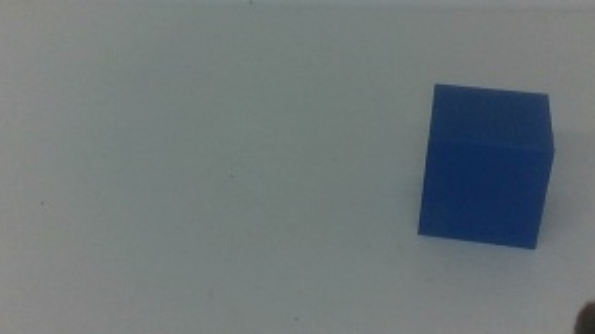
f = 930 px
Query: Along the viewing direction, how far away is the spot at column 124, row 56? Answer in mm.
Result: The camera is 557 mm from the spot at column 124, row 56.
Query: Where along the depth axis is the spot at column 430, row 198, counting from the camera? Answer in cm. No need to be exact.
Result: 40 cm, roughly.
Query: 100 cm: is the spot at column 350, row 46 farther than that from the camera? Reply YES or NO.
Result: NO
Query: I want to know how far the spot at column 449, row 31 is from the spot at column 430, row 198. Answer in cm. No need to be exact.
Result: I get 22 cm.
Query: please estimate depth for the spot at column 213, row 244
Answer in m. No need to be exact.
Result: The depth is 0.41 m.
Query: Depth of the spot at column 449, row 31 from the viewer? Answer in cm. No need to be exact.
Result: 59 cm from the camera.
